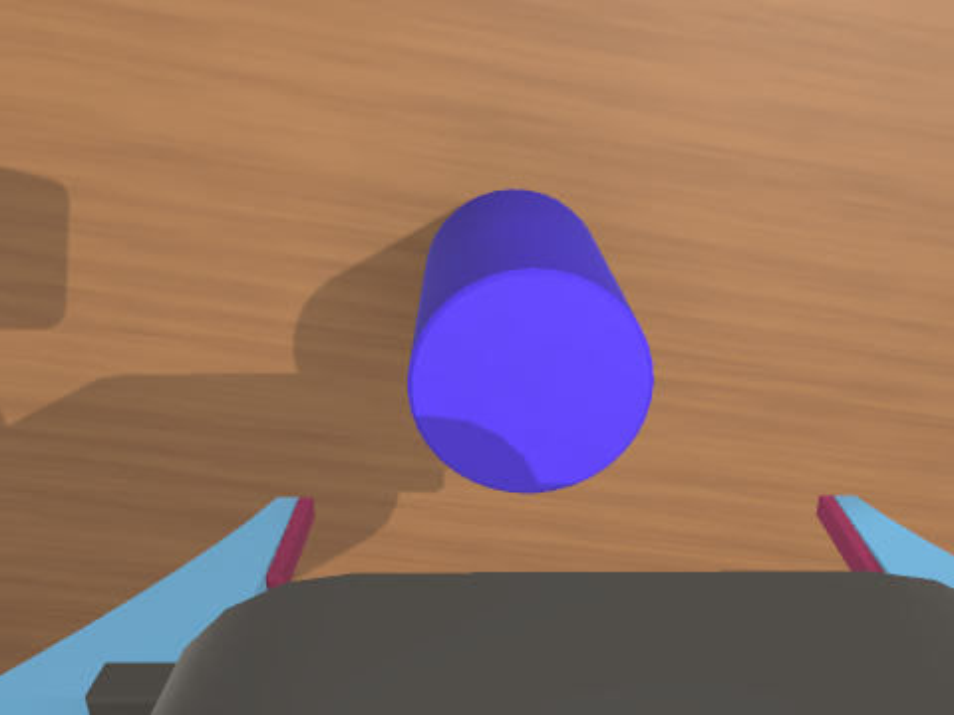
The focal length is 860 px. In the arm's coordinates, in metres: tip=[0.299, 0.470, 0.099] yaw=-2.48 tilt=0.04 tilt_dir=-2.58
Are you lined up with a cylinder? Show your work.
Cylinder: pixel (525, 348)
Spot straight below the gripper: (548, 417)
Gap right in the picture: about -0.005 m
Gap up in the picture: about 0.015 m
Picture right, in the arm's axes = (cos(yaw), sin(yaw)) = (cos(-2.48), sin(-2.48)) = (-0.789, -0.614)
Picture up, in the arm's axes = (-sin(yaw), cos(yaw)) = (0.614, -0.789)
Move = gap right * picture right + gap up * picture up = -0.005 * (-0.789, -0.614) + 0.015 * (0.614, -0.789) = (0.013, -0.009) m
New position = tip + move = (0.299, 0.470) + (0.013, -0.009) = (0.312, 0.461) m
Length of the move = sqrt(0.013^2 + (-0.009)^2) = 0.016 m
Lined up (within 0.02 m)? 0.016 < 0.02, so yes
